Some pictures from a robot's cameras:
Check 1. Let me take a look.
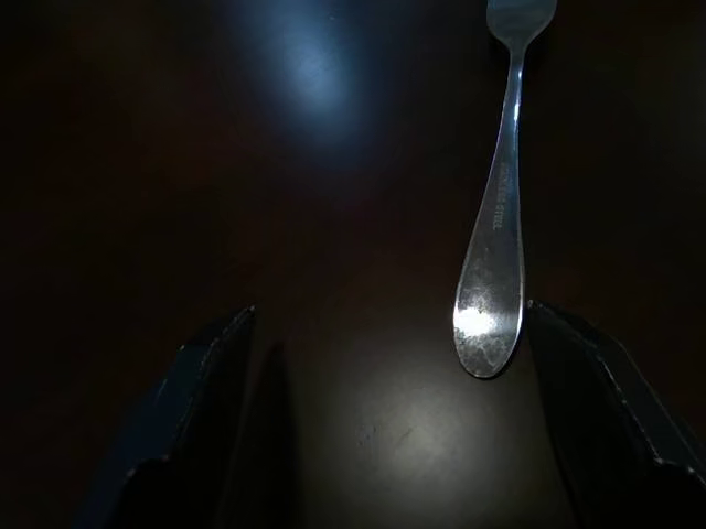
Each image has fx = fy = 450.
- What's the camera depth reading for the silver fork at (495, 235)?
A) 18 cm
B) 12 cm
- B
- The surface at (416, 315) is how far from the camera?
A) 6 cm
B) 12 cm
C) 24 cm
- B
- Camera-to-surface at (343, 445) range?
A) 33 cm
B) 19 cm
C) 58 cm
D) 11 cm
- D
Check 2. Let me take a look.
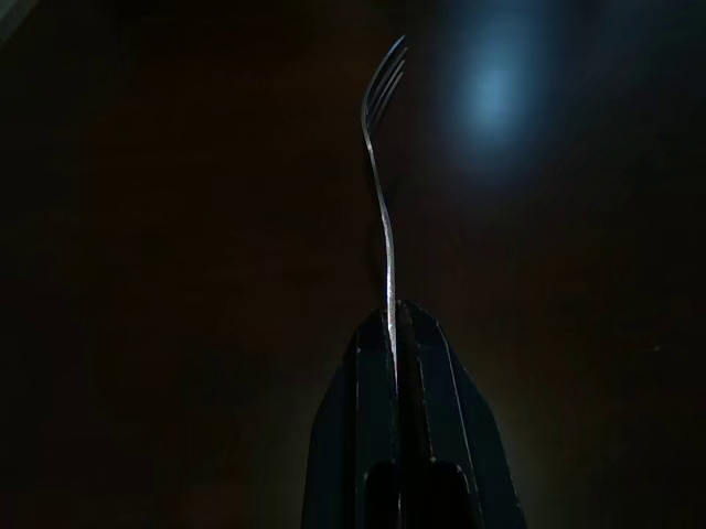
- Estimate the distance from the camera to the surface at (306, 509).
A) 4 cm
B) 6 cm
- B
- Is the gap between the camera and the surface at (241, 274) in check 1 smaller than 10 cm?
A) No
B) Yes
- A
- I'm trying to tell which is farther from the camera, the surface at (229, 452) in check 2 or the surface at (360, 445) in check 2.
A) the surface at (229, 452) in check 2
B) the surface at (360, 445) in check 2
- A
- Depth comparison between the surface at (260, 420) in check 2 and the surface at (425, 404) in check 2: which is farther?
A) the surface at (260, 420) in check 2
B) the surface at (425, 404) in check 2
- A
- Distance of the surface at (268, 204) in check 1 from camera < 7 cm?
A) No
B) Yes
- A
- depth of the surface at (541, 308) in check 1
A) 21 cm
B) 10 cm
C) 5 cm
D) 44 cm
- B
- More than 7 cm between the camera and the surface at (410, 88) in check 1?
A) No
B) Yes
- B
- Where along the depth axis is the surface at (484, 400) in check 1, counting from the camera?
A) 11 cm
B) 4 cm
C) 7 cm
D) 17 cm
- A
